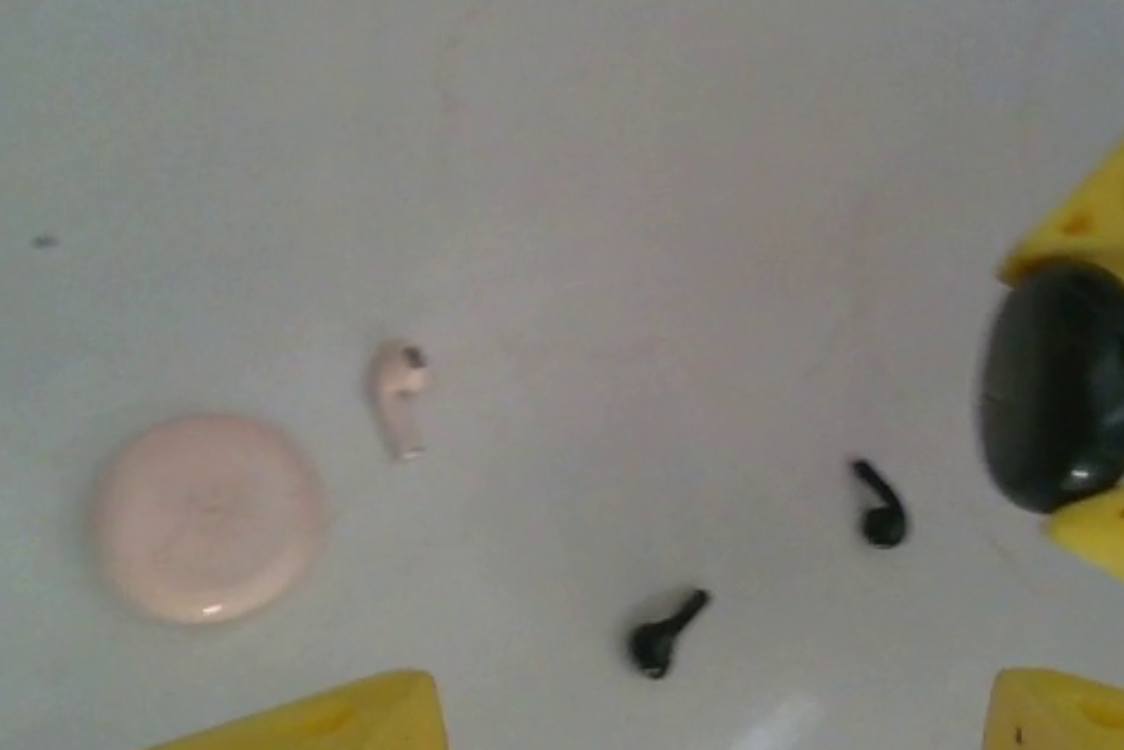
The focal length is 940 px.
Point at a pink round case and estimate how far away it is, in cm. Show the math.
Position in the image: (211, 514)
Edge pixels: (208, 414), (208, 622)
Size in pixels = 622 - 414 = 208 px
Real size ~ 4.8 cm
Depth = focal length * real size / size in pixels = 940 * 4.8 / 208 = 21.7 cm
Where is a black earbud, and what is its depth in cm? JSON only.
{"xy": [667, 634], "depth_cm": 28.0}
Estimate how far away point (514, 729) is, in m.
0.258
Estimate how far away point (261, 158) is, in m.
0.259
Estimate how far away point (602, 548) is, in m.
0.283
